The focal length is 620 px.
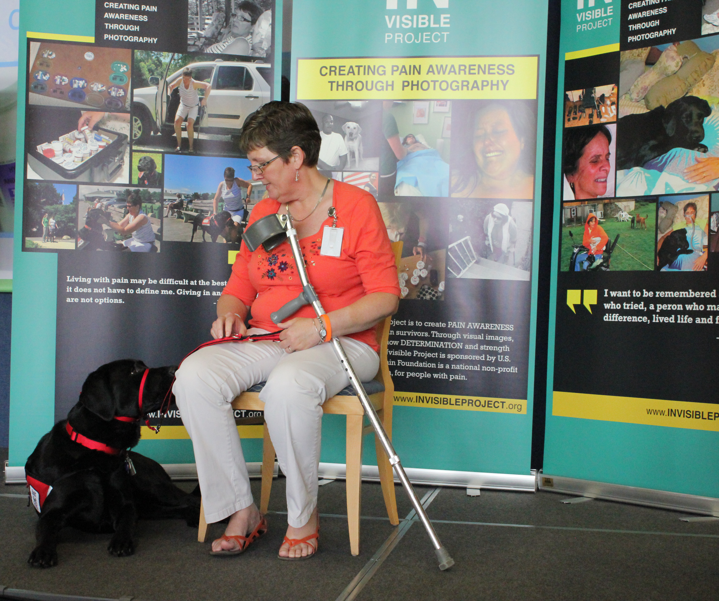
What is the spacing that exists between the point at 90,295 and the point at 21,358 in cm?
40

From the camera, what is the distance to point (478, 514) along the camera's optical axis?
2.34 m

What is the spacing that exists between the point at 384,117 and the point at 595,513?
1.87 m

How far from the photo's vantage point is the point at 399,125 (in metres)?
2.77

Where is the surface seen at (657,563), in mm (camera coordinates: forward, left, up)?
(1858, -891, -785)

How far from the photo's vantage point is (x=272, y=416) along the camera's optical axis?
1.73m

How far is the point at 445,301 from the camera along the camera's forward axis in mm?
2766

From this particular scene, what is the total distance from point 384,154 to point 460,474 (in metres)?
1.46

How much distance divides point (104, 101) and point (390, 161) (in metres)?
1.26

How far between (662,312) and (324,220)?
58.1 inches

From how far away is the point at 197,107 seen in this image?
8.88 ft

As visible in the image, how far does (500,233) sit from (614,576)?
4.75 feet

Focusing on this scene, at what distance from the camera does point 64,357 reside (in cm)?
267

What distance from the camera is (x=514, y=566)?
1.79 meters

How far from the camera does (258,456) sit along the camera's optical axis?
2.78 metres

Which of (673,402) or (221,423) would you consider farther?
(673,402)

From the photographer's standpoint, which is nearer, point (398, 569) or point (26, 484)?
point (398, 569)

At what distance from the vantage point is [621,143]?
2639 mm

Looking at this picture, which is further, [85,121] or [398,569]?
[85,121]

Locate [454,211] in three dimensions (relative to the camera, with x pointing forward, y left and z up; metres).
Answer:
(2.75, -0.42, 0.39)

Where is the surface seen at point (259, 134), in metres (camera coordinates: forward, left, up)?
(1.97, 0.32, 0.52)
